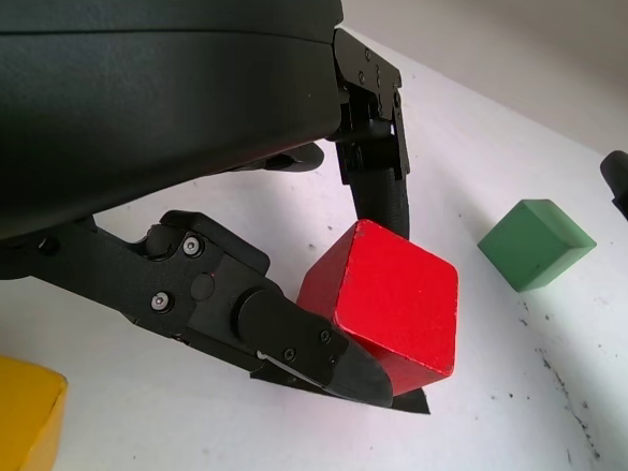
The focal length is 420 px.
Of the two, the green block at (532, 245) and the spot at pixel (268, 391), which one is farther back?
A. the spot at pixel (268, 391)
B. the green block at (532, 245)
B
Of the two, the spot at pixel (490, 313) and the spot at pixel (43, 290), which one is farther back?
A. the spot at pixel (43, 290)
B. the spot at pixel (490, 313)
B
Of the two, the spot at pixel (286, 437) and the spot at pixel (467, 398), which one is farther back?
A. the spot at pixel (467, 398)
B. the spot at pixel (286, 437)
A
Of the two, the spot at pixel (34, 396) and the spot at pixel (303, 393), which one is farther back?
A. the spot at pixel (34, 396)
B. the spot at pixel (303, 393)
B
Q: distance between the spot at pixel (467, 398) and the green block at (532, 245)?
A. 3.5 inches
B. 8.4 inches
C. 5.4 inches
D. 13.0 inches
C
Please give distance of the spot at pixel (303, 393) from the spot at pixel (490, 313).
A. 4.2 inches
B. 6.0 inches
B
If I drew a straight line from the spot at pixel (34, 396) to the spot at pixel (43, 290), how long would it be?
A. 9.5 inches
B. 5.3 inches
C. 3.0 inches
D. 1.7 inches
C
